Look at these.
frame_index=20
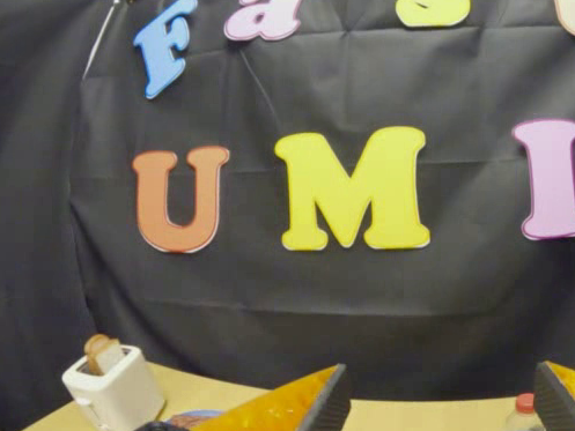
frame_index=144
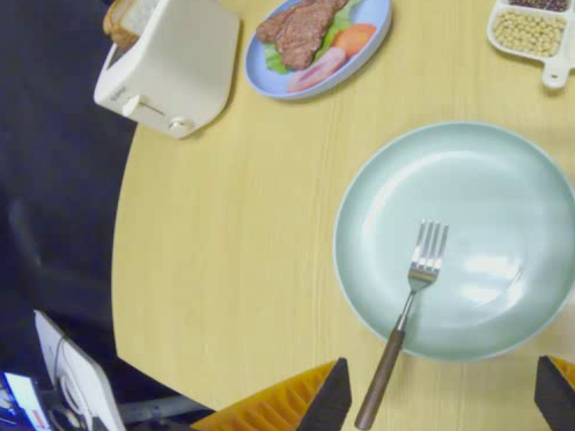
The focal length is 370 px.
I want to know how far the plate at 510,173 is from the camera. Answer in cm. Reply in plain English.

In camera coordinates, the plate at 510,173 has a depth of 25.1 centimetres.

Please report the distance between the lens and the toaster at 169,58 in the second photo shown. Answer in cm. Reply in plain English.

The toaster at 169,58 in the second photo shown sits 38.0 centimetres from the camera.

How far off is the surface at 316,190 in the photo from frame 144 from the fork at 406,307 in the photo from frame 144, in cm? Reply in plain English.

The surface at 316,190 in the photo from frame 144 lies at a distance from the fork at 406,307 in the photo from frame 144 of about 15.7 centimetres.

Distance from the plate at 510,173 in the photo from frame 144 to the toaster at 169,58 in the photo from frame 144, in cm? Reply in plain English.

Taking depth into account, the toaster at 169,58 in the photo from frame 144 and the plate at 510,173 in the photo from frame 144 are 38.6 centimetres apart.

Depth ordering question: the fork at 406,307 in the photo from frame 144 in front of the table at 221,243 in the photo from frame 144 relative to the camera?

yes

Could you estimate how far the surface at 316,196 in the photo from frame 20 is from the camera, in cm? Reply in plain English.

The depth of the surface at 316,196 in the photo from frame 20 is 84.6 centimetres.

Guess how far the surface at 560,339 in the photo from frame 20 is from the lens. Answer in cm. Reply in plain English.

The surface at 560,339 in the photo from frame 20 sits 64.2 centimetres from the camera.

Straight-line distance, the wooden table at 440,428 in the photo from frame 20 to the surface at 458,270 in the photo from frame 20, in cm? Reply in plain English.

The wooden table at 440,428 in the photo from frame 20 and the surface at 458,270 in the photo from frame 20 are 38.8 centimetres apart.

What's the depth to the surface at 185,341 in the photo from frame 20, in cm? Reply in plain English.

The z-distance from the camera to the surface at 185,341 in the photo from frame 20 is 97.8 centimetres.

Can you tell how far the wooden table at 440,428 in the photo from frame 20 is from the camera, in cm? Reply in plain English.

The camera is separated from the wooden table at 440,428 in the photo from frame 20 by 54.0 centimetres.

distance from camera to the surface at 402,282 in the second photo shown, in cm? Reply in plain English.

As far as I can tell, the surface at 402,282 in the second photo shown is 28.8 centimetres from the camera.

